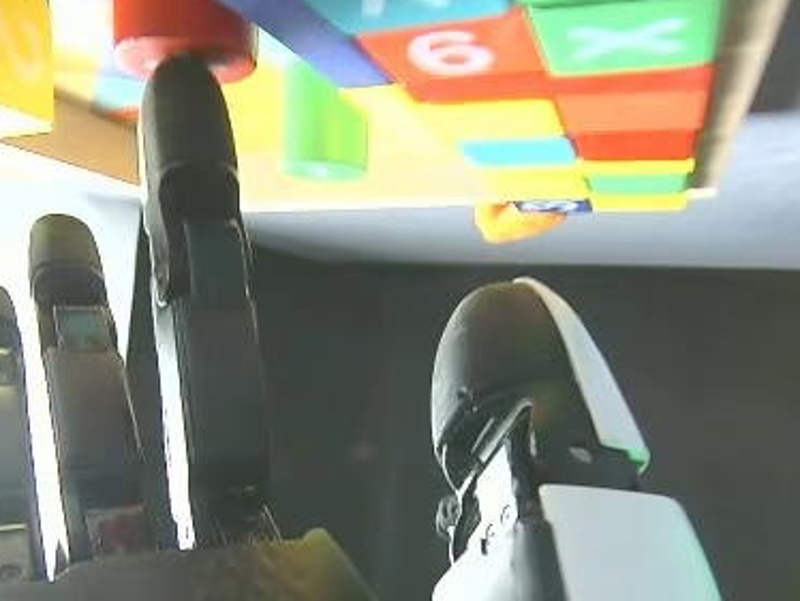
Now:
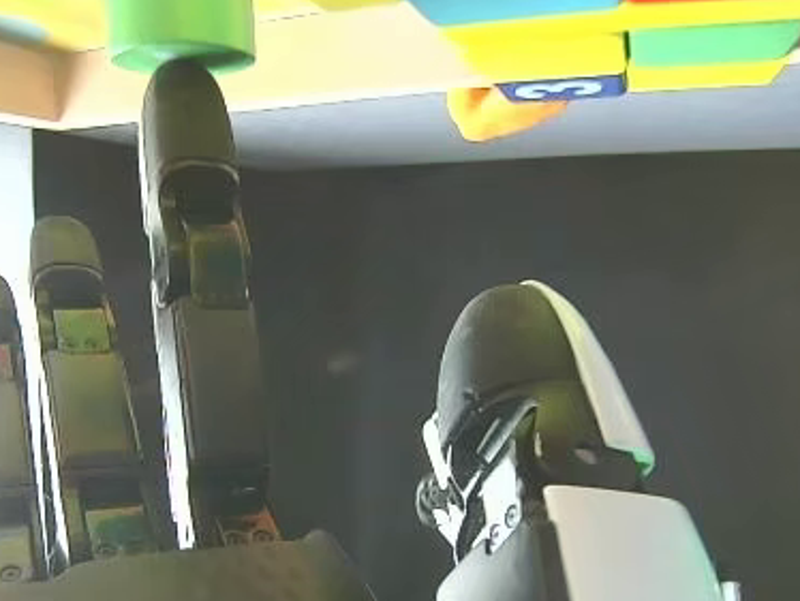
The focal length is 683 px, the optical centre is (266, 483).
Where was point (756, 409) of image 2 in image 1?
[737, 492]
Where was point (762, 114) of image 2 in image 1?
[724, 237]
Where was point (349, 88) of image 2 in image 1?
[414, 197]
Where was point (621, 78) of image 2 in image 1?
[588, 201]
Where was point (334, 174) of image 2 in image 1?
[373, 267]
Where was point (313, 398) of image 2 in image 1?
[341, 459]
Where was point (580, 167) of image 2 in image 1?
[583, 275]
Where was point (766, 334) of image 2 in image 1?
[745, 426]
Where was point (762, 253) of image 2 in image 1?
[740, 355]
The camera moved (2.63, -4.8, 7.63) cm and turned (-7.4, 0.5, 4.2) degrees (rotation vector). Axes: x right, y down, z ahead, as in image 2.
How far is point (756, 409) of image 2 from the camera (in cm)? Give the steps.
Match in image 1: (737, 492)
Lens distortion: too large to triangulate
Estimated depth: about 63.3 cm
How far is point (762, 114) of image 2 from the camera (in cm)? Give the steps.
Match in image 1: (724, 237)
Lens distortion: too large to triangulate
Estimated depth: about 36.5 cm
